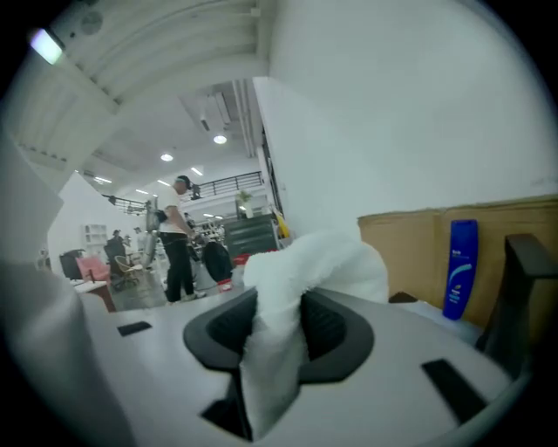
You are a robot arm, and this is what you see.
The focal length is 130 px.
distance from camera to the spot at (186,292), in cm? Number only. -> 138.8
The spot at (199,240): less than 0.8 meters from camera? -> No
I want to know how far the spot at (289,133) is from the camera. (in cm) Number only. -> 103.8
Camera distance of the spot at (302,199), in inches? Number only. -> 44.2
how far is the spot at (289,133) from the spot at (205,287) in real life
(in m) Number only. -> 2.367
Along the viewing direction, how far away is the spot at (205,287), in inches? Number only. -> 70.4
